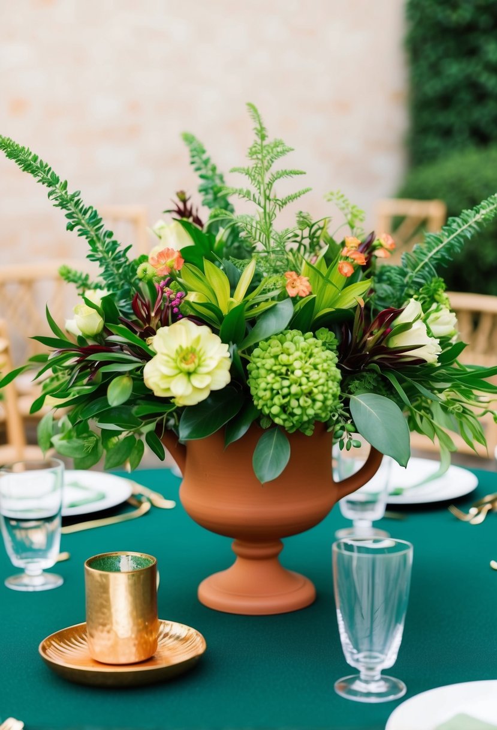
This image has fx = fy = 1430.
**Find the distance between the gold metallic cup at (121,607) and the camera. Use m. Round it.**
1.43 m, roughly.

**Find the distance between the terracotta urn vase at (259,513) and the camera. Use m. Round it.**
1.56 m, roughly.

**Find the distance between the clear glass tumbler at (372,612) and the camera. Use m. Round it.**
1.36 m, roughly.

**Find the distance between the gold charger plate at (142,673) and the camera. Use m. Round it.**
1.41 m, roughly.

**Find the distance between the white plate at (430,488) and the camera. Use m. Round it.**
2.06 m, roughly.

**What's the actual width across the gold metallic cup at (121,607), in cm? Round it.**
Maybe 7 cm.

